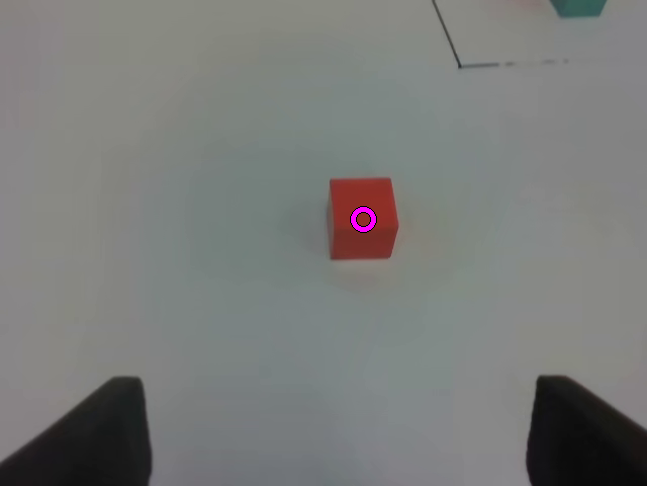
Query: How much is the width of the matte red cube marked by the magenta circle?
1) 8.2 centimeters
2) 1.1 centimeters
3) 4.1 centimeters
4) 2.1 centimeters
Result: 3
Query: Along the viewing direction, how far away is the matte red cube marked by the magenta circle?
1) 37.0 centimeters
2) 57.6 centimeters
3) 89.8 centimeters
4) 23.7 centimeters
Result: 1
